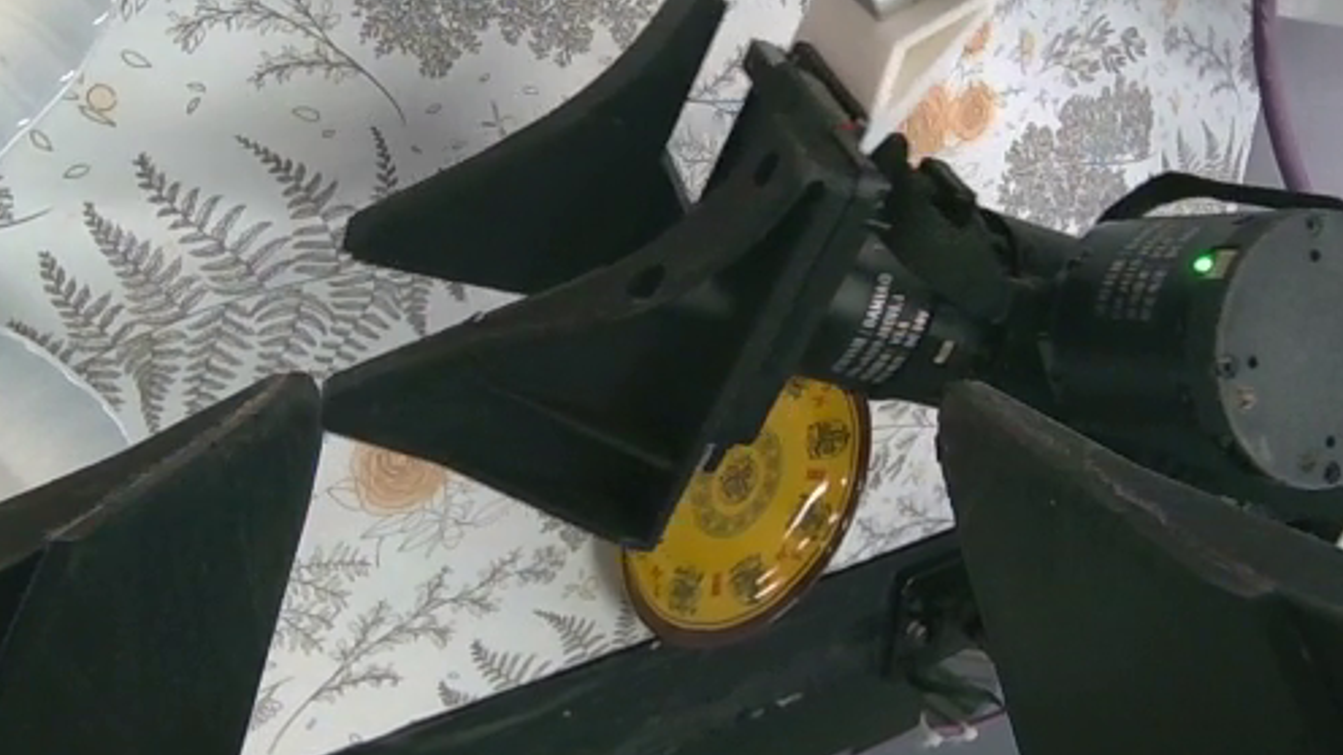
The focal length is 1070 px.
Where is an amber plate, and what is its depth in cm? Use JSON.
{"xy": [756, 529], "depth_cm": 50.4}
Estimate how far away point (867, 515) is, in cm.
56.5
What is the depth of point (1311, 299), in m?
0.21
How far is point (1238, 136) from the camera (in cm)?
72.3
